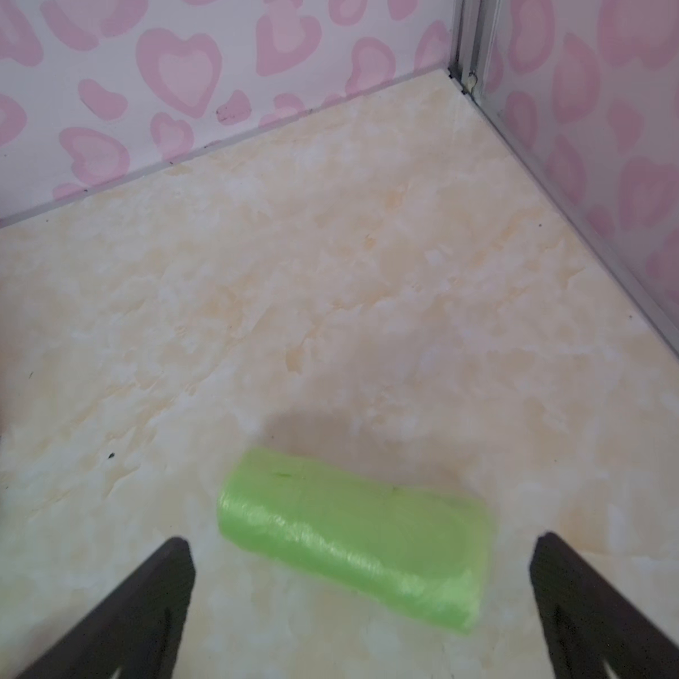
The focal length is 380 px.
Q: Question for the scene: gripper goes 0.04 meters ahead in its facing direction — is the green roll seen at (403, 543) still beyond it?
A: yep
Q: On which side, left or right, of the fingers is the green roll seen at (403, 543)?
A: Right, no doubt.
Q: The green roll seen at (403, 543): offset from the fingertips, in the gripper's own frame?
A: Move 0.023 meters to the right, 0.078 meters down and 0.063 meters forward.
